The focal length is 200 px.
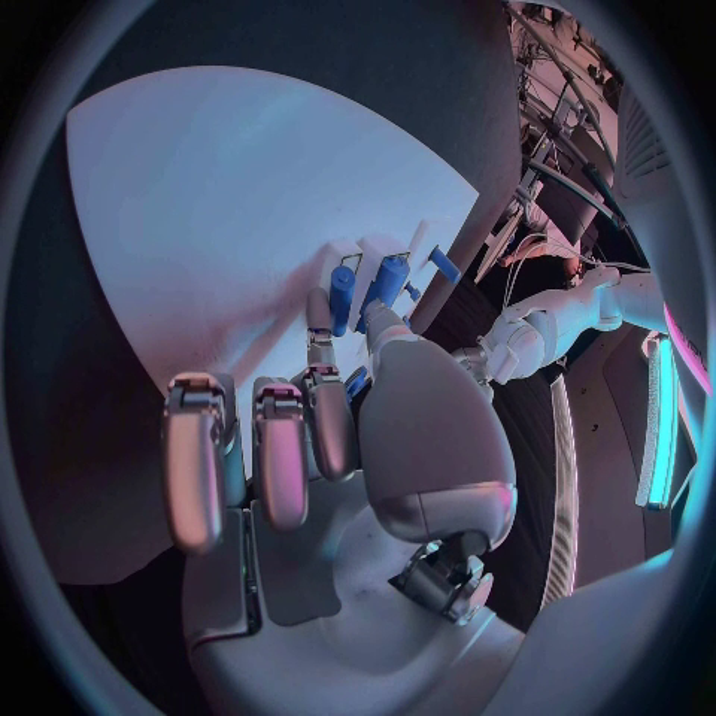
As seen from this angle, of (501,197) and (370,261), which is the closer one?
(370,261)

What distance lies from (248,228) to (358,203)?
0.223ft

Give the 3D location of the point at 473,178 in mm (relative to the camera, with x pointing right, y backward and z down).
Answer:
(162, -200, -192)

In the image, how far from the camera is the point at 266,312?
11.4 centimetres

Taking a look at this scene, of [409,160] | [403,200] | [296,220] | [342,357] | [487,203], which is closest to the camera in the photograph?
[296,220]

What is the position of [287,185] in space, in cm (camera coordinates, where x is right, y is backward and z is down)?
(-2.9, -7.4, -6.1)

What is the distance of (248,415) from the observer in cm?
16.9

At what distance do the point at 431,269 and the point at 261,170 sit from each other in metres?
0.277

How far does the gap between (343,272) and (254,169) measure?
6.4cm

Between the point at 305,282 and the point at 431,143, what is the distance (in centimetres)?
13.0

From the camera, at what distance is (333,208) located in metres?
0.100

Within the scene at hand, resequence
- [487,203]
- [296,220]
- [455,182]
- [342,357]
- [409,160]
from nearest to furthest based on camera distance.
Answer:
[296,220], [409,160], [455,182], [342,357], [487,203]

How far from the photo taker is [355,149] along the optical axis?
8.3 centimetres

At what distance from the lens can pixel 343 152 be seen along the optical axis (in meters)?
0.081

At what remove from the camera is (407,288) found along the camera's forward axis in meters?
0.240

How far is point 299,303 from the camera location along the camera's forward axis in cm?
13.2

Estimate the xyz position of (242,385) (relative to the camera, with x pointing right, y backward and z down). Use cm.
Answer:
(-8.3, -13.8, 1.7)

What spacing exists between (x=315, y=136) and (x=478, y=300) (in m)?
2.219

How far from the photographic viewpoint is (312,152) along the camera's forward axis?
0.071m

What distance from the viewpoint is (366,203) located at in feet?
0.374

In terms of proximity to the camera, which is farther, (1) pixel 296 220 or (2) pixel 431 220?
(2) pixel 431 220

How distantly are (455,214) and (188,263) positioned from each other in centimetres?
28.9
